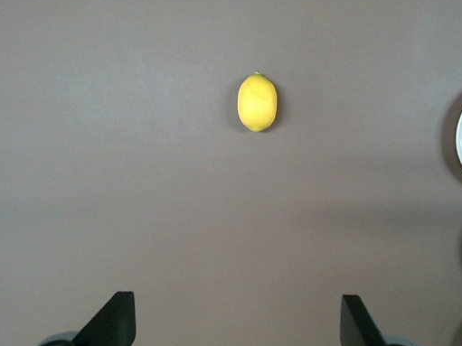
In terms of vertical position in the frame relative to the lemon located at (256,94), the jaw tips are further down.
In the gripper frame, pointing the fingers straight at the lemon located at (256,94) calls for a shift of 3 mm right and 158 mm up.
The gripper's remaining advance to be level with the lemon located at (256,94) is 383 mm.
